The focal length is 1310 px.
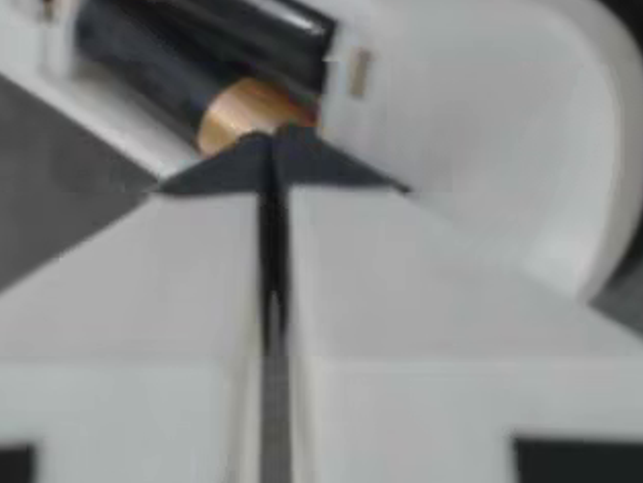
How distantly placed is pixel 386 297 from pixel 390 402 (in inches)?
0.52

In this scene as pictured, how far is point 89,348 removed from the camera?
7.1cm

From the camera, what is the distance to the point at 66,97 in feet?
0.64

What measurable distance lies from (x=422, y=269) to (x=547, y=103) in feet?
0.23

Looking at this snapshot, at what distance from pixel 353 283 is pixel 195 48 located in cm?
10.5

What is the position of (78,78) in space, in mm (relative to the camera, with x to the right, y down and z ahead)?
(-37, -25, 197)

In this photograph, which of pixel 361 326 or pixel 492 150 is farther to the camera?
pixel 492 150

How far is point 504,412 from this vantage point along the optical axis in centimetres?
6.6

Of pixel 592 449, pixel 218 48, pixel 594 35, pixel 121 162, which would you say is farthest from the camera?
pixel 121 162

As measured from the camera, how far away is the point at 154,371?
0.223 feet

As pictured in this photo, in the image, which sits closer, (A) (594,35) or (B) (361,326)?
(B) (361,326)

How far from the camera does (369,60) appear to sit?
15.3 cm

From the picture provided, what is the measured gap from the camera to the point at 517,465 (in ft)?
0.21

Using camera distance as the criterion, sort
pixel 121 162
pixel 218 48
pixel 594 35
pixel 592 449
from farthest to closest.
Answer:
1. pixel 121 162
2. pixel 218 48
3. pixel 594 35
4. pixel 592 449

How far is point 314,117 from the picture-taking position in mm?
170

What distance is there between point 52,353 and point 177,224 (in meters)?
0.03

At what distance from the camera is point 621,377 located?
0.07 meters

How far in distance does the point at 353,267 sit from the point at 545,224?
76 mm

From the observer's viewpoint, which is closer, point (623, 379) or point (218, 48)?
point (623, 379)

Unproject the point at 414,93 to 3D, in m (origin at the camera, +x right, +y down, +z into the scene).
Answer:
(0.011, -0.017, 0.151)

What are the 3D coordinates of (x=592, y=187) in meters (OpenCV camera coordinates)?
(0.031, -0.006, 0.152)

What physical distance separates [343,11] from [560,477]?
98mm

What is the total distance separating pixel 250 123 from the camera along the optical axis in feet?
0.56
